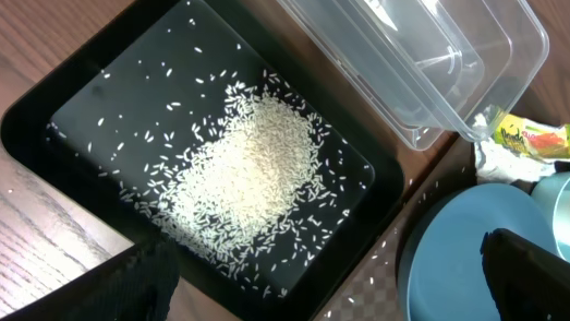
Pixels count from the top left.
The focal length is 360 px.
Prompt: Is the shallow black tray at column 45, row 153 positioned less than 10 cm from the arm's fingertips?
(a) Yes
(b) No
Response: b

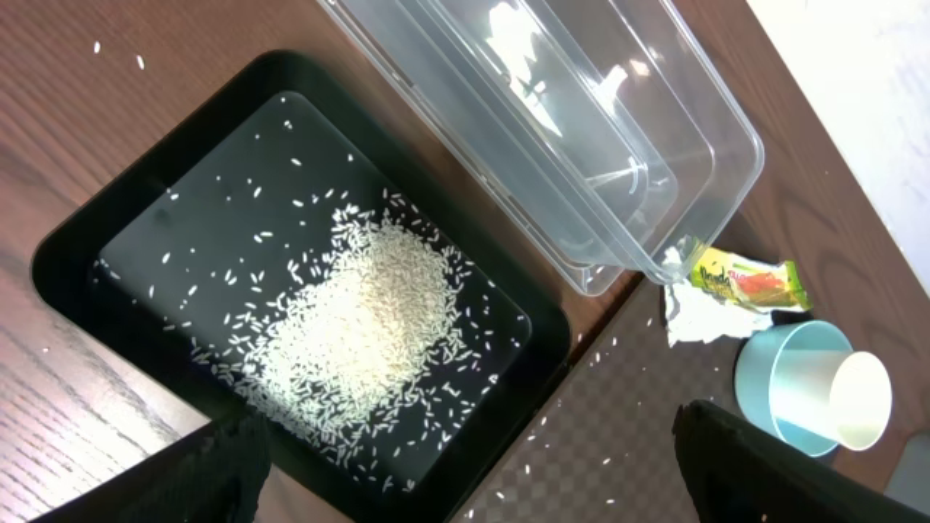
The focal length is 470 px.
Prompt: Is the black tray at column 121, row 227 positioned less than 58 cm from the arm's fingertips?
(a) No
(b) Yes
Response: b

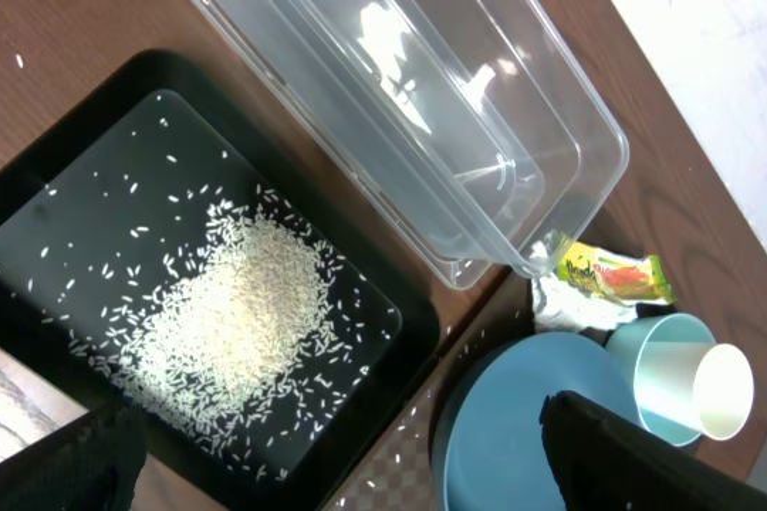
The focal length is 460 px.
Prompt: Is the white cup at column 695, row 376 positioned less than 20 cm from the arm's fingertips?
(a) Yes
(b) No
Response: b

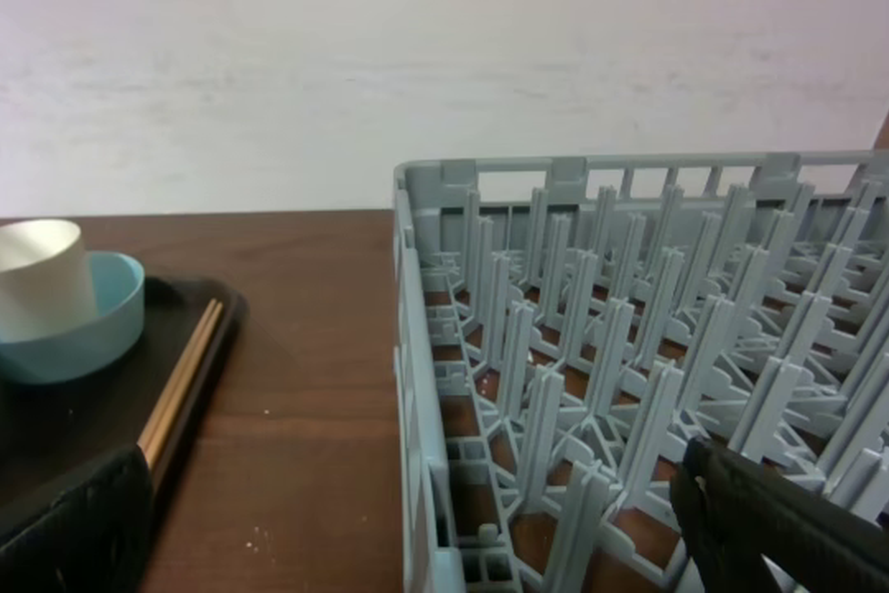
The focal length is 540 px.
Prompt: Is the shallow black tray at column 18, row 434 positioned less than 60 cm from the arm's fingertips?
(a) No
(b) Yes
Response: b

